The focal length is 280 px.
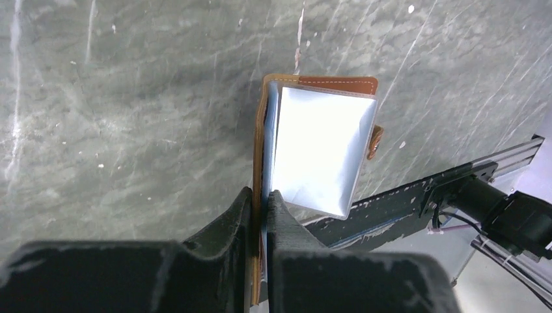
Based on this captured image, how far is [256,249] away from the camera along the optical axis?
0.380 ft

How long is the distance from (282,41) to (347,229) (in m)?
0.28

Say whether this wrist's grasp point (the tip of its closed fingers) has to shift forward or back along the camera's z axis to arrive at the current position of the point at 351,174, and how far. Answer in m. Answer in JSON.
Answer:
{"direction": "forward", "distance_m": 0.031}

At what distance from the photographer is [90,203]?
7.85 inches

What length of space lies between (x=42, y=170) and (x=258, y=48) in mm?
163

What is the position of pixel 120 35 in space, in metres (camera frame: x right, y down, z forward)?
(-0.089, -0.070, 0.160)

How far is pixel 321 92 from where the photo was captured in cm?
17.1

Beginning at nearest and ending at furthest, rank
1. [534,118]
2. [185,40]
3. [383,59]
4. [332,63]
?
[185,40] → [332,63] → [383,59] → [534,118]

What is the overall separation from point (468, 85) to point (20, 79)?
17.47 inches

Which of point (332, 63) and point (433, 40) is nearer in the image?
point (332, 63)

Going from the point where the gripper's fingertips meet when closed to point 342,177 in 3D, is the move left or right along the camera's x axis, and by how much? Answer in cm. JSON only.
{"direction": "right", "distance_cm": 5.0}

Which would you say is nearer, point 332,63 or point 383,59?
point 332,63

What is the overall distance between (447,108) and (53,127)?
41.0 cm

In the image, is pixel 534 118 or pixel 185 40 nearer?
pixel 185 40

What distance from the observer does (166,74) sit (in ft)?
0.60

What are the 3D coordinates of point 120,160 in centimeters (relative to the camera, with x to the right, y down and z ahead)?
(-10.8, 0.1, 19.5)

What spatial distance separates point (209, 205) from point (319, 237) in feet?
0.57

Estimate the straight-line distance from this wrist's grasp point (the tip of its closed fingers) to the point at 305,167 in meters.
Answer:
0.04

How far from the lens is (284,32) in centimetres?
20.7

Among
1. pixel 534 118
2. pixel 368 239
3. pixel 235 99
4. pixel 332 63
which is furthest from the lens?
pixel 534 118

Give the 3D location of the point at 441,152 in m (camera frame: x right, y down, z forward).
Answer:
(0.248, -0.008, 0.415)

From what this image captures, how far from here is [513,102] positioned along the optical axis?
0.45 metres

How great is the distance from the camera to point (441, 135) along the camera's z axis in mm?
391

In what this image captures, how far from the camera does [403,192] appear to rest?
0.42 m

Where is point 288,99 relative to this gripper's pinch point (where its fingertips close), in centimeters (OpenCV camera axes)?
(1.4, -5.3, 2.1)

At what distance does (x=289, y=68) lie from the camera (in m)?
0.22

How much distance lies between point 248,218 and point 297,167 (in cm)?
8.2
